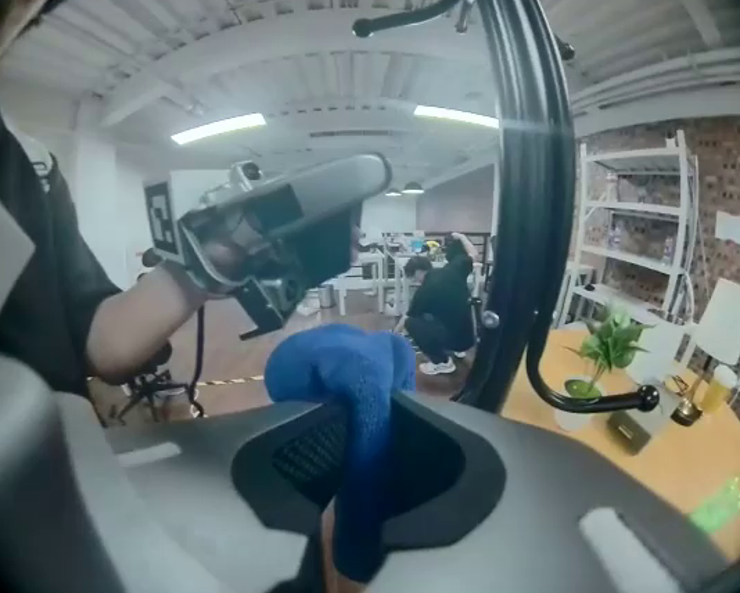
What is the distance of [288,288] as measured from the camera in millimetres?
165

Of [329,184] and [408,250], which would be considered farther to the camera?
[408,250]

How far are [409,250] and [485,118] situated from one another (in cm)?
190.0

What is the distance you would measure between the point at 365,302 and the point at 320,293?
0.658 m

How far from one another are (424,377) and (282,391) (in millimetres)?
1725

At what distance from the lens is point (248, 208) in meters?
0.113

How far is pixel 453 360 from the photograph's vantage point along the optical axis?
5.821 ft

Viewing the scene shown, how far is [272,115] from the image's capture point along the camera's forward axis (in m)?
2.447

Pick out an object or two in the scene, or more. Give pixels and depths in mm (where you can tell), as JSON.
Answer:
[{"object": "pole", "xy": [523, 212]}, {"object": "cloth", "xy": [342, 381], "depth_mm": 94}]

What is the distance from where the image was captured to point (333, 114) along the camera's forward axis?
2611mm

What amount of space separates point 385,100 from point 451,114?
1183mm

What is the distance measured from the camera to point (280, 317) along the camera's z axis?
161 millimetres

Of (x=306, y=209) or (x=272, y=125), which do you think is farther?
(x=272, y=125)

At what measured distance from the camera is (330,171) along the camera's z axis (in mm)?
105

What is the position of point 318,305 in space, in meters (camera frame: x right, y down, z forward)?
(-0.751, 0.132, 2.974)

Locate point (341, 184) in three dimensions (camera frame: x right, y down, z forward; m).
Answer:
(-0.016, -0.063, 0.108)

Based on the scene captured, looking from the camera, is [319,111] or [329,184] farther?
[319,111]

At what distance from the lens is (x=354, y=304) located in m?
3.043
